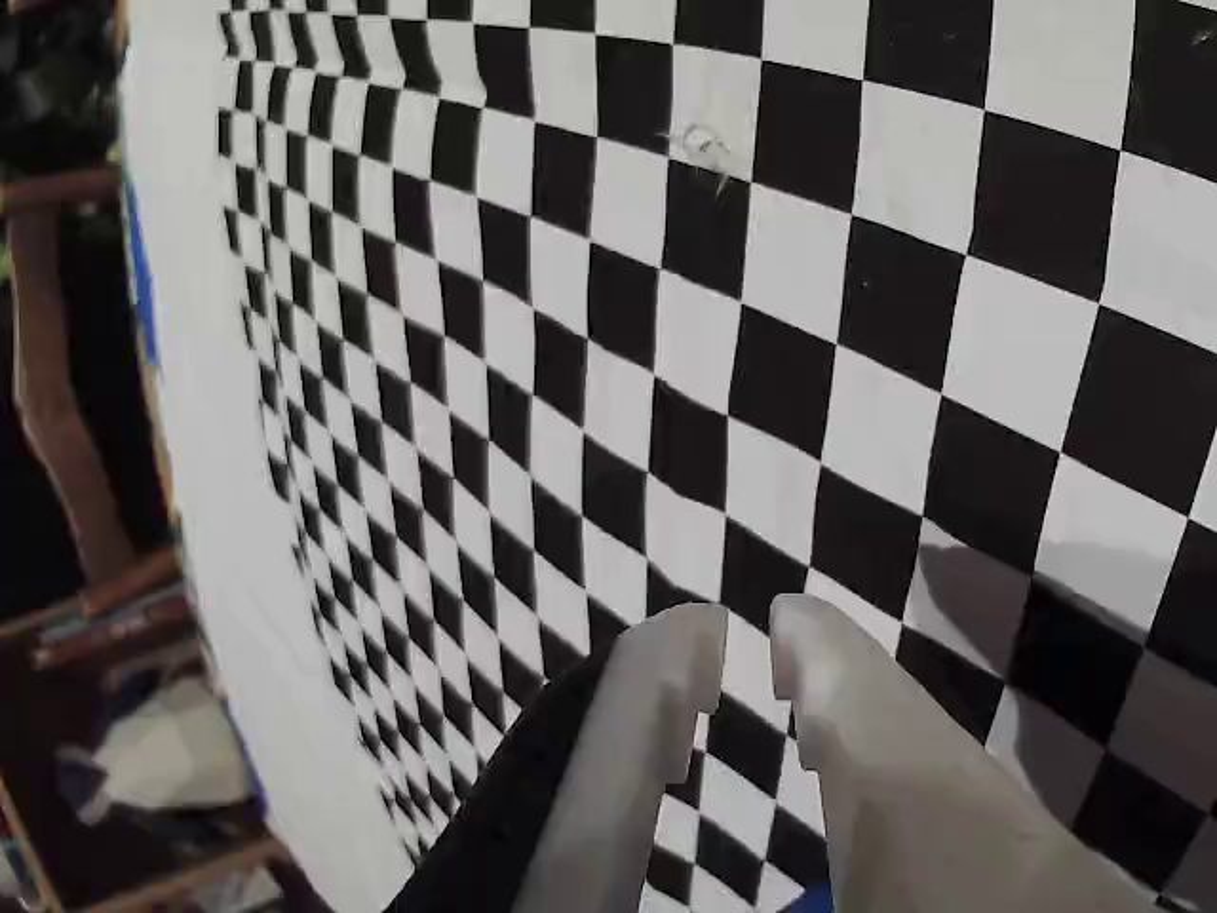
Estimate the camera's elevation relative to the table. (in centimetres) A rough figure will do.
The camera is at 11 centimeters.
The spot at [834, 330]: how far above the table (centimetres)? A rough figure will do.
It's 0 centimeters up.
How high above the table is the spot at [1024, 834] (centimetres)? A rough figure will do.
Its height is 6 centimeters.
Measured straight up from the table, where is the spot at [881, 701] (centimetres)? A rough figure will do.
It's 5 centimeters up.
